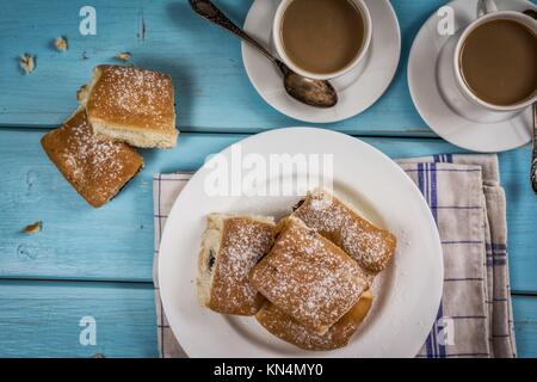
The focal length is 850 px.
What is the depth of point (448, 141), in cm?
76.9
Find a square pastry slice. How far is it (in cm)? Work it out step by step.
Location: (308, 277)
Edges: (273, 246), (347, 310)
Size in the image = √((347 − 273)² + (310 − 246)²) = 98 px
Actual size ≈ 8.4 cm
Depth = focal length × actual size ÷ size in the image = 850 × 8.4 ÷ 98 = 72.9 cm
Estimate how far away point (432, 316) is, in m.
0.765
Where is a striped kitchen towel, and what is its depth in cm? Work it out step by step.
Location: (461, 244)
Edges: (156, 240), (504, 258)
Size in the image = √((504 − 156)² + (258 − 240)²) = 348 px
Actual size ≈ 32.1 cm
Depth = focal length × actual size ÷ size in the image = 850 × 32.1 ÷ 348 = 78.4 cm
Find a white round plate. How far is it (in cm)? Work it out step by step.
Location: (352, 185)
Edges: (159, 264), (438, 240)
Size in the image = √((438 − 159)² + (264 − 240)²) = 280 px
Actual size ≈ 25.3 cm
Depth = focal length × actual size ÷ size in the image = 850 × 25.3 ÷ 280 = 76.8 cm
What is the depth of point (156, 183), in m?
0.787
